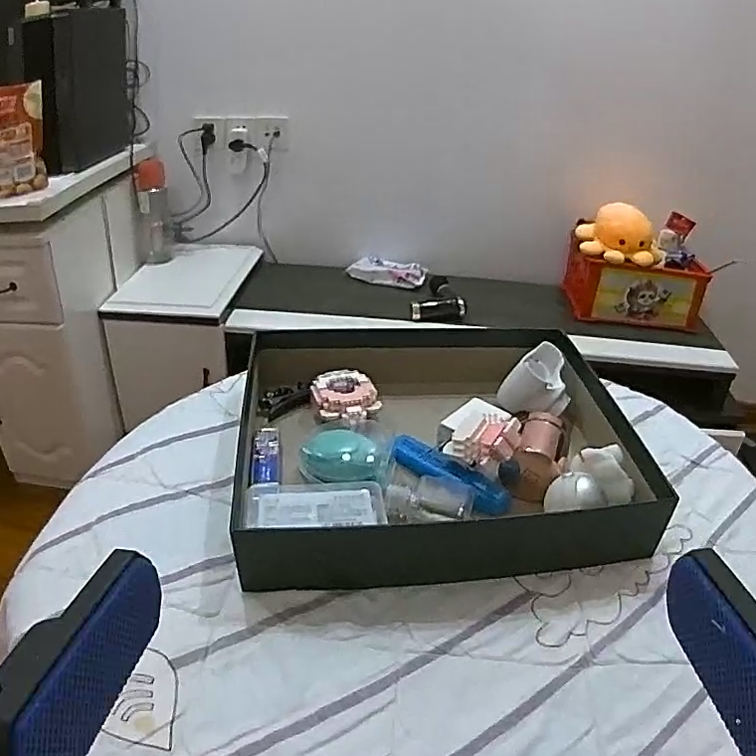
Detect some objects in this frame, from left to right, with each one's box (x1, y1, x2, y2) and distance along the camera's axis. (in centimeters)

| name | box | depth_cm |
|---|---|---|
| black open box | [231, 327, 677, 592] | 55.1 |
| clear plastic box | [244, 482, 387, 530] | 37.5 |
| teal oval case | [299, 427, 385, 482] | 42.0 |
| white cup | [495, 342, 570, 415] | 49.2 |
| red toy box | [562, 238, 712, 331] | 138.2 |
| orange plush toy | [575, 202, 664, 268] | 132.1 |

